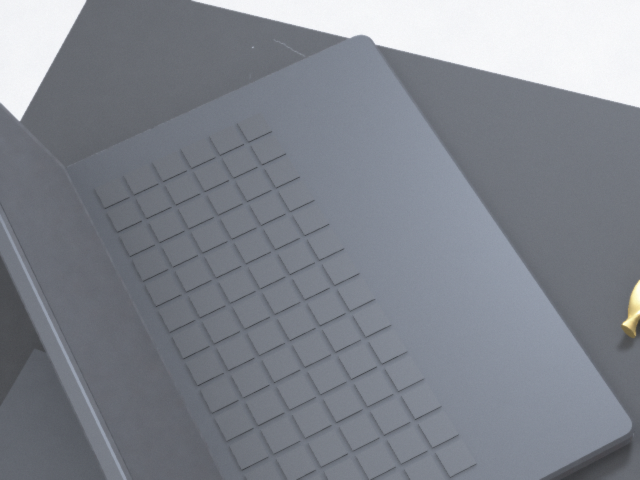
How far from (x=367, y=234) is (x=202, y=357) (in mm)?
120

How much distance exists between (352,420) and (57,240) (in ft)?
0.611

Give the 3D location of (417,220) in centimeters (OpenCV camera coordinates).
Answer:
(5.7, -1.1, 90.4)

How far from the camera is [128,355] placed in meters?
0.784

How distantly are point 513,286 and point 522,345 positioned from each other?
0.037 metres

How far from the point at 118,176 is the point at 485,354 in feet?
0.814

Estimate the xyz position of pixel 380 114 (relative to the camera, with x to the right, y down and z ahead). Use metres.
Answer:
(0.037, -0.076, 0.945)

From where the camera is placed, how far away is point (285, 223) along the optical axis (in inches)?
35.79

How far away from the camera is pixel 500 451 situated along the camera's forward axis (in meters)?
0.826

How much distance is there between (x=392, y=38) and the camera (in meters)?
1.925

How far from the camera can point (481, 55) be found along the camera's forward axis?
190.0cm

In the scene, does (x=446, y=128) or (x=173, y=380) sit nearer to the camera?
(x=173, y=380)

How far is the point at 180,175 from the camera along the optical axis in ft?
3.063

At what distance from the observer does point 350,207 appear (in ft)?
2.993

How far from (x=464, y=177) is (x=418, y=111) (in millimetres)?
55

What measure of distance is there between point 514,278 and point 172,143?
8.86 inches

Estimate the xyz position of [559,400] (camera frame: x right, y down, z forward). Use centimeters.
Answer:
(12.9, 8.6, 83.8)

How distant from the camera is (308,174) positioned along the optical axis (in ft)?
3.040

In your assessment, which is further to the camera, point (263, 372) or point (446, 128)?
point (446, 128)

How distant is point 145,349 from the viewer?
0.835m

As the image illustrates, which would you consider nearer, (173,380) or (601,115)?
(173,380)
